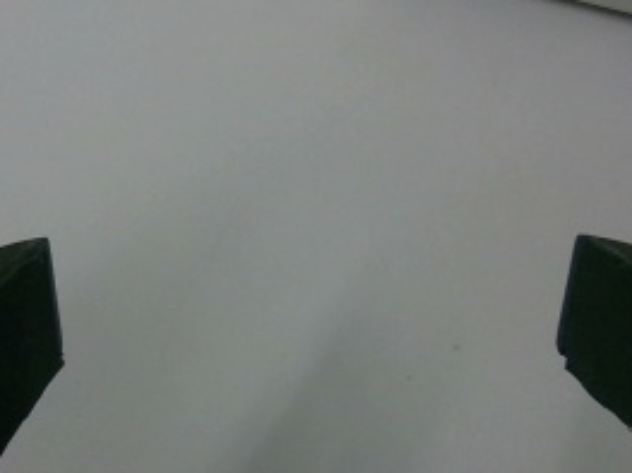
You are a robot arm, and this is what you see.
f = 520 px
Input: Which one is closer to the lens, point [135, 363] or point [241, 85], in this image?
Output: point [135, 363]
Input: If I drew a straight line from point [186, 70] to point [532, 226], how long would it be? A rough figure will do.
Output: 19 cm
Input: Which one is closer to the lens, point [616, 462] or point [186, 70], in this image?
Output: point [616, 462]
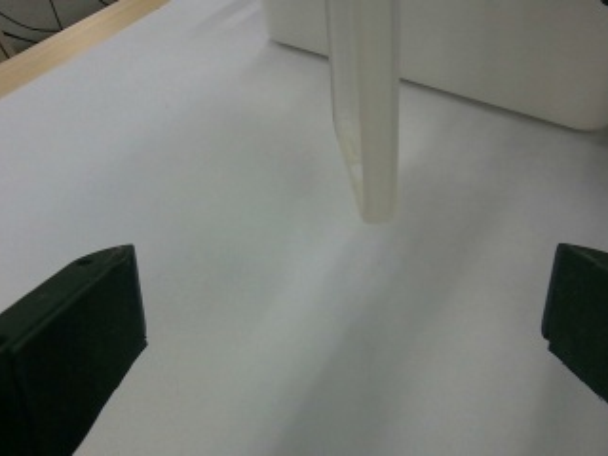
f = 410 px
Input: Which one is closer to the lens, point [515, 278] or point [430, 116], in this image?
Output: point [515, 278]
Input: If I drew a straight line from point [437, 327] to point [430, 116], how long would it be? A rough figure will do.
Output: 15 cm
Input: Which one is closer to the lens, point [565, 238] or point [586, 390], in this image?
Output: point [586, 390]
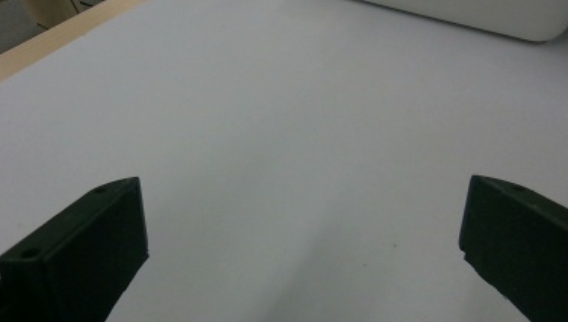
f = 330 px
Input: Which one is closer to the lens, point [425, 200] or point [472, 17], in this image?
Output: point [425, 200]
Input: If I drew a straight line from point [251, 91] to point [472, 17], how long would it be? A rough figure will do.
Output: 20 cm
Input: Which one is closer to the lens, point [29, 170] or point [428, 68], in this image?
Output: point [29, 170]
